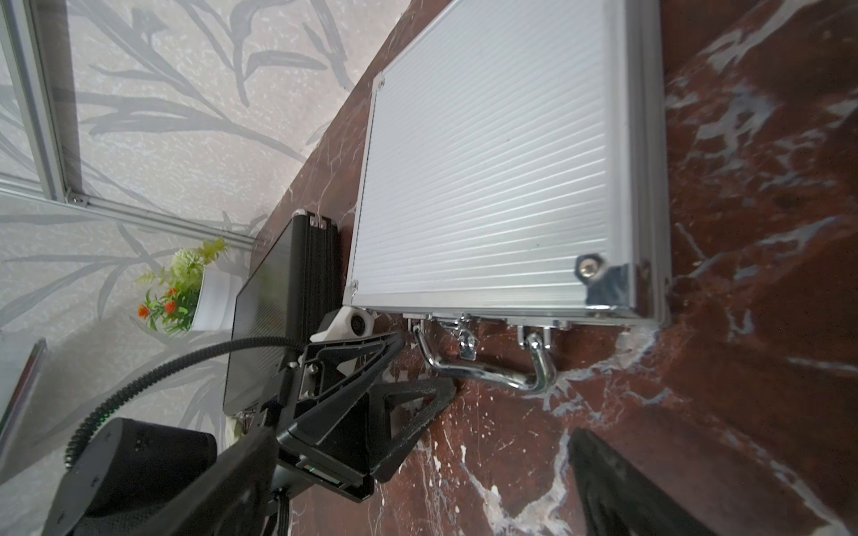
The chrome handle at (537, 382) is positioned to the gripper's right.
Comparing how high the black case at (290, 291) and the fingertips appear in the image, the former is higher.
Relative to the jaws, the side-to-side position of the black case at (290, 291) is 6in to the left.
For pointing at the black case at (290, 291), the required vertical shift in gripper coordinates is down.
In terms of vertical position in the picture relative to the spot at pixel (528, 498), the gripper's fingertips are further up.
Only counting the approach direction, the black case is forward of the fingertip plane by 9in.
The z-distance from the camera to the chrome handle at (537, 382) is 7in.
